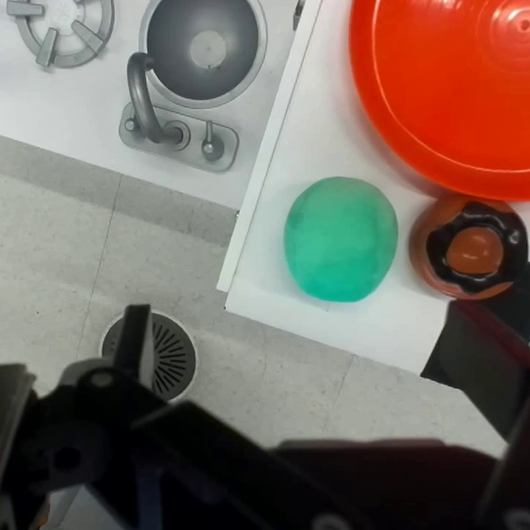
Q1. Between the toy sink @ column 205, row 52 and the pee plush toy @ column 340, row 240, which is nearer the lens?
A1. the pee plush toy

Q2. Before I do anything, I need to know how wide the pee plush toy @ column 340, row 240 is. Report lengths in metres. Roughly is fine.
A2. 0.06 m

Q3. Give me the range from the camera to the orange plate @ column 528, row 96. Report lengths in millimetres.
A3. 293 mm

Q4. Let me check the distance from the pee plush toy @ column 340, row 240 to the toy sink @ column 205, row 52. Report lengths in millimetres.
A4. 516 mm

